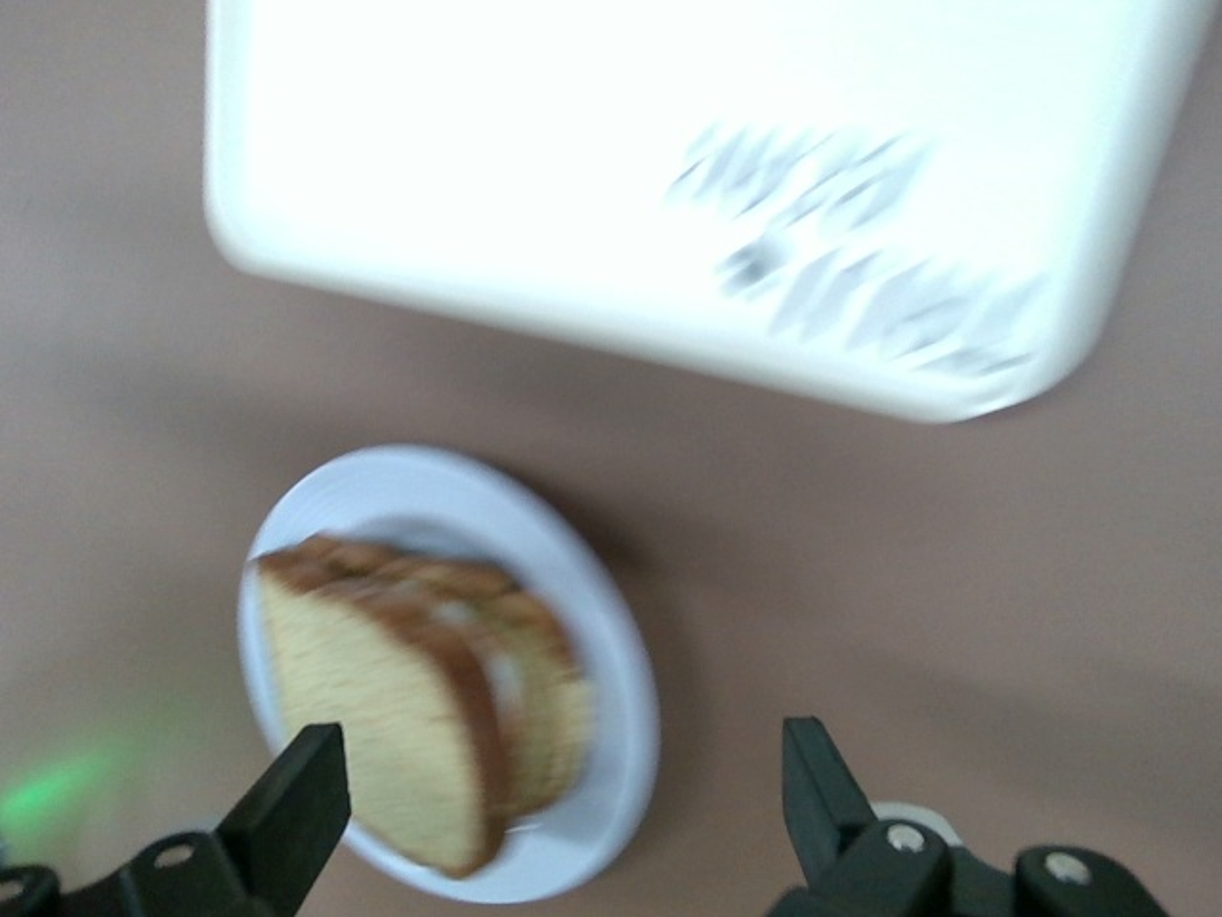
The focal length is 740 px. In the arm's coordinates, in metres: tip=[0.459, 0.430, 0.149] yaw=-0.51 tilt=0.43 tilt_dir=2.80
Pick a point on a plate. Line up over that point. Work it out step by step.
Plate: at (417, 497)
Going straight down, the gripper lands at: (737, 545)
Gap right in the image ≈ -0.134 m
Gap up in the image ≈ 0.016 m
Image right, in the arm's axes = (cos(yaw), sin(yaw)) = (cos(-0.51), sin(-0.51)) = (0.873, -0.488)
Image up, in the arm's axes = (-sin(yaw), cos(yaw)) = (0.488, 0.873)
Move = gap right · image right + gap up · image up = -0.134 · (0.873, -0.488) + 0.016 · (0.488, 0.873) = (-0.109, 0.079) m
New position = tip + move = (0.459, 0.430) + (-0.109, 0.079) = (0.350, 0.509) m
Distance to move = √((-0.109)² + 0.079²) = 0.135 m
Lined up before the move (within 0.02 m)? 0.135 ≥ 0.02, so no
